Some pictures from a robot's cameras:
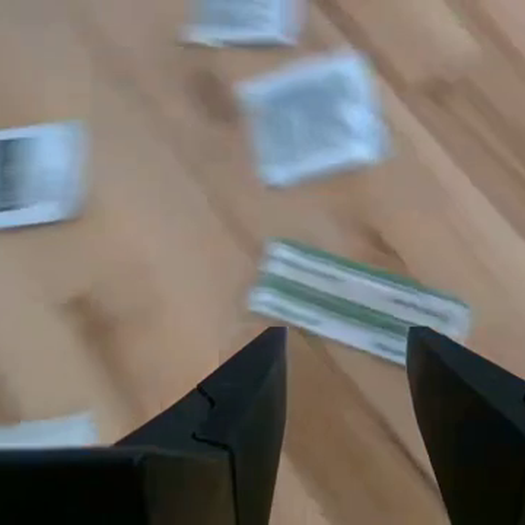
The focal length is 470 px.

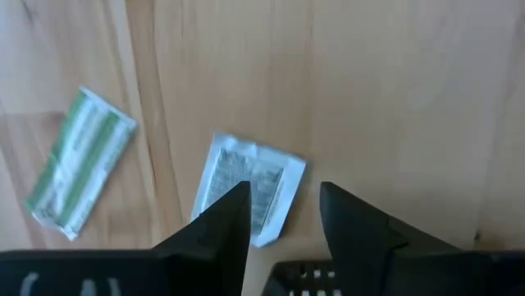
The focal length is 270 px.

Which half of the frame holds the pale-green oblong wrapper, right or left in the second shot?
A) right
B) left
B)

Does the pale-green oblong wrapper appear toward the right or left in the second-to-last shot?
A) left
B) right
B)

